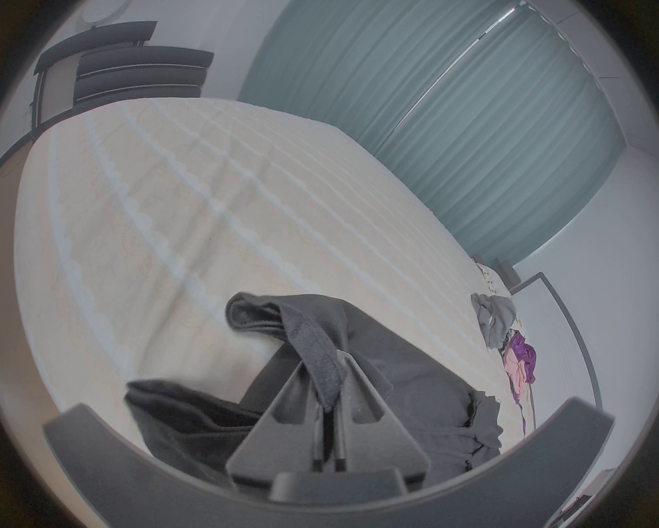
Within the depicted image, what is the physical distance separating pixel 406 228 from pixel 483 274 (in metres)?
1.137

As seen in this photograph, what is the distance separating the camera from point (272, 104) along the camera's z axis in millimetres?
1329

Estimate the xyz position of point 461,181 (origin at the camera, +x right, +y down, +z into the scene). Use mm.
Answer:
(1067, -665, 1143)

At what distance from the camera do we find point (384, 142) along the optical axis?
1.229m

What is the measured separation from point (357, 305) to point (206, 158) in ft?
0.921

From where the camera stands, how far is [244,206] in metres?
0.192

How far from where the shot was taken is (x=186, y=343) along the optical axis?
0.094 meters

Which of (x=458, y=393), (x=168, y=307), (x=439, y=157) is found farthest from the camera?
(x=439, y=157)

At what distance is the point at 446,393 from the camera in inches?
7.55

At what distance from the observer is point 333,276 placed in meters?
0.211

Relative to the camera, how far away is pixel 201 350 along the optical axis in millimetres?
98

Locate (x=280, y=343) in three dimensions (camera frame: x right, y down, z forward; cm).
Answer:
(-3.7, 6.0, 12.6)

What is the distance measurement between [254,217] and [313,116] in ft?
5.480

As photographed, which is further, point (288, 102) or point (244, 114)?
point (288, 102)

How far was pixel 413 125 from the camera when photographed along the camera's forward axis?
1074mm

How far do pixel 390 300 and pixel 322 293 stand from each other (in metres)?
0.116

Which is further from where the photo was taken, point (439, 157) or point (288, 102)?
point (288, 102)

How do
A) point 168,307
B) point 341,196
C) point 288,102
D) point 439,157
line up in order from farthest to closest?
point 288,102 → point 439,157 → point 341,196 → point 168,307

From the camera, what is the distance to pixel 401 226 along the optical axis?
1.518 ft

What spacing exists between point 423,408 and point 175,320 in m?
0.261

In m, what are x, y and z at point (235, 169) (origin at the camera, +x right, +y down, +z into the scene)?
(-0.130, -0.132, 0.214)

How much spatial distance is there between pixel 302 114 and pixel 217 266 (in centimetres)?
179.9

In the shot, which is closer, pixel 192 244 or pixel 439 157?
pixel 192 244
